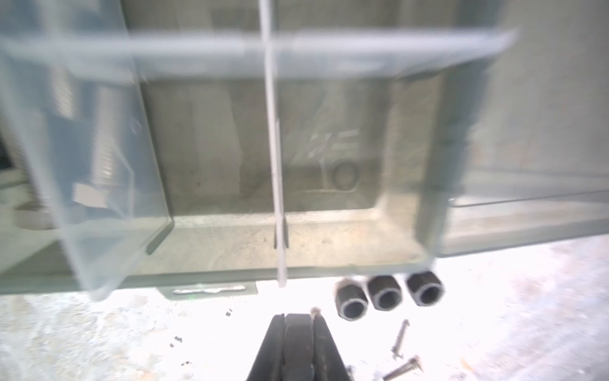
Give the depth of the containers at (x=214, y=148) relative to the camera. I need it in mm. Just the number.
114
Please estimate how far the containers at (x=214, y=148) lies from the surface at (x=249, y=88). I need it in mm. Just the number.
34
What's the z-distance of the surface at (x=249, y=88) from the camera? I need it in mm. Just the number.
105
How far does the surface at (x=236, y=183) lie from the point of view of this shot? I need it in mm. Just the number.
122
Is the surface at (x=249, y=116) out past 200mm from the camera? Reply YES or NO.
NO
For this image, determine the depth of the surface at (x=199, y=14). I need it in mm. Just the number.
93
How far apart, point to point, are the surface at (x=249, y=116) and the surface at (x=486, y=119)? I need it in mm. Just the number.
129
please estimate depth for the surface at (x=486, y=119)
I need it in mm. Just the number.
117
